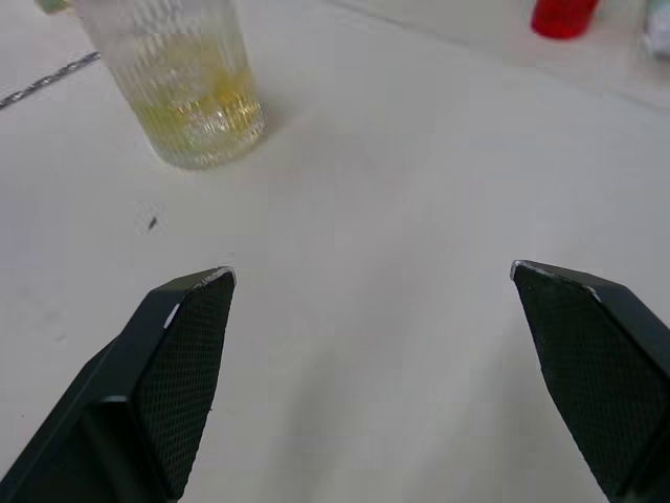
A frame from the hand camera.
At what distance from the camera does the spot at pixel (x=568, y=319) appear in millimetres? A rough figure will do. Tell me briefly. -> I'd estimate 79 mm.
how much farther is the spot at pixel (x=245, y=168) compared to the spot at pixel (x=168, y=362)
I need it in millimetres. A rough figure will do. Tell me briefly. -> Approximately 169 mm.
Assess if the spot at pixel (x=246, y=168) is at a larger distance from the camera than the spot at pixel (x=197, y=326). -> Yes.
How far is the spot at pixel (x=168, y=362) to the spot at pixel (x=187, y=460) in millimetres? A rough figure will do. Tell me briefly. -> Roughly 21 mm in a straight line.
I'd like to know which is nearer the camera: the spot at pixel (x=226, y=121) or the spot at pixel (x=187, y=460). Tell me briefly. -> The spot at pixel (x=187, y=460) is closest.
